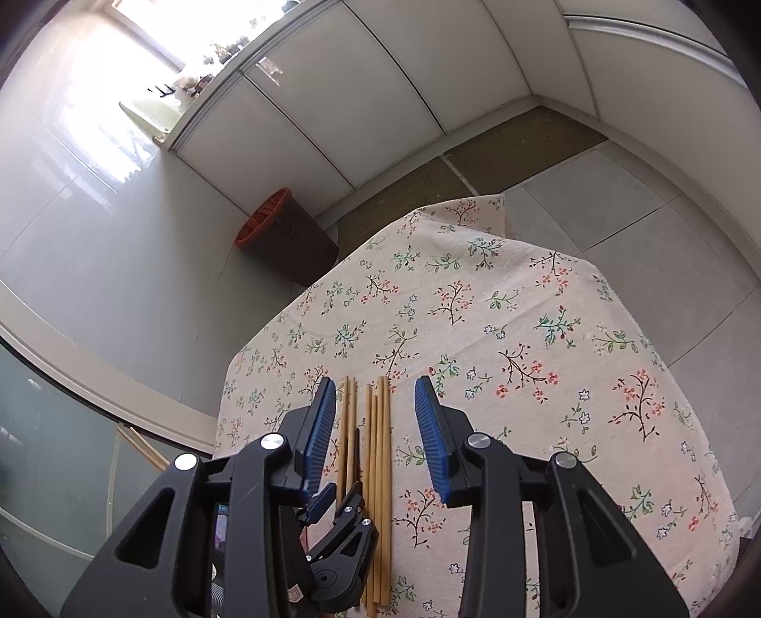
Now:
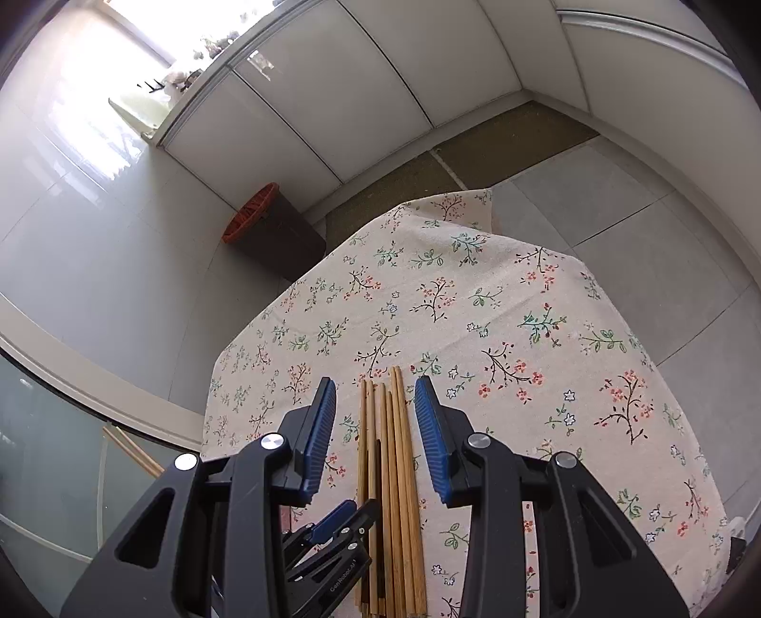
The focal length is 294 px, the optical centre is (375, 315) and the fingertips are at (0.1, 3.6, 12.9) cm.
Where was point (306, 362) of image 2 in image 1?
[323, 365]
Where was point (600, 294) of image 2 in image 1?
[611, 296]
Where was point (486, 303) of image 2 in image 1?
[502, 306]
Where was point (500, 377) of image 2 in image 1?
[517, 377]
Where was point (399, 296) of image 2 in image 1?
[417, 300]
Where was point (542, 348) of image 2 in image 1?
[558, 349]
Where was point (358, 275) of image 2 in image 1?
[375, 279]
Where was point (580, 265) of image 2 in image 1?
[593, 269]
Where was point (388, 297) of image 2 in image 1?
[406, 301]
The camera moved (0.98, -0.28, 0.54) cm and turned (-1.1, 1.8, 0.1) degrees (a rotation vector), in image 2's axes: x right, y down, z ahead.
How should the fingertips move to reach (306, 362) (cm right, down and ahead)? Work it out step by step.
Same point in image 1: (323, 365)
Lens distortion: small
Without the rotation = (323, 365) rotated by (1.1, -1.8, -0.1) degrees = (314, 360)
Parallax in x = 314 - 306 = 8 px, too small to triangulate
Depth ≈ 36.9 cm
Right of the camera ≈ -8.9 cm
Down from the camera ≈ 6.1 cm
From the fingertips = (right, down, depth) - fingertips = (-8.9, 6.1, 36.9) - (0.1, 3.6, 12.9) = (-9.0, 2.5, 24.0) cm
If I closed now, would that point be between the fingertips? no
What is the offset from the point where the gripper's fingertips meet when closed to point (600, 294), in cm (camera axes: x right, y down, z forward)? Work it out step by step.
Same point in image 1: (611, 296)
Lens distortion: too large to triangulate
Depth ≈ 21.6 cm
Right of the camera ≈ 21.1 cm
Down from the camera ≈ -1.9 cm
From the fingertips = (right, down, depth) - fingertips = (21.1, -1.9, 21.6) - (0.1, 3.6, 12.9) = (21.0, -5.5, 8.7) cm
If I closed now, would that point be between the fingertips? no
